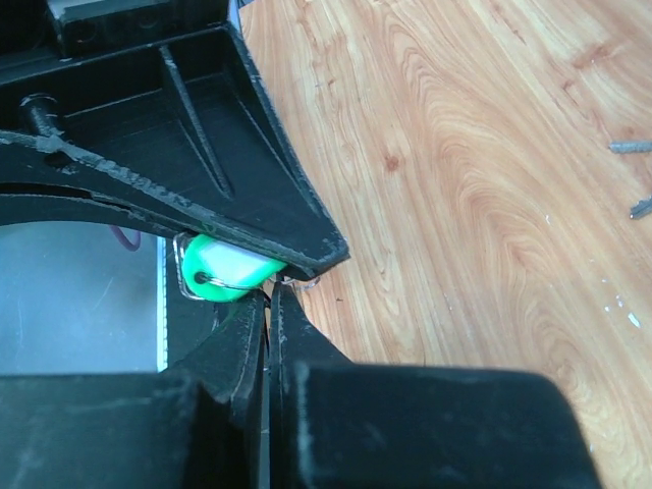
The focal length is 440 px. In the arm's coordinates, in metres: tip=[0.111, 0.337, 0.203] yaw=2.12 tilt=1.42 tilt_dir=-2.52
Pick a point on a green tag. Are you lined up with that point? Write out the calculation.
Green tag: pixel (216, 260)
Going straight down, the gripper lands at: (250, 294)
Gap right in the image: about 0.004 m
Gap up in the image: about -0.001 m
Image right, in the arm's axes = (cos(yaw), sin(yaw)) = (cos(2.12), sin(2.12)) = (-0.522, 0.853)
Image up, in the arm's axes = (-sin(yaw), cos(yaw)) = (-0.853, -0.522)
Move = gap right * image right + gap up * image up = 0.004 * (-0.522, 0.853) + (-0.001) * (-0.853, -0.522) = (-0.001, 0.004) m
Goal = tip + move = (0.111, 0.337) + (-0.001, 0.004) = (0.110, 0.341) m
Distance to move = sqrt((-0.001)^2 + 0.004^2) = 0.004 m
Lined up (within 0.02 m)? 0.004 < 0.02, so yes
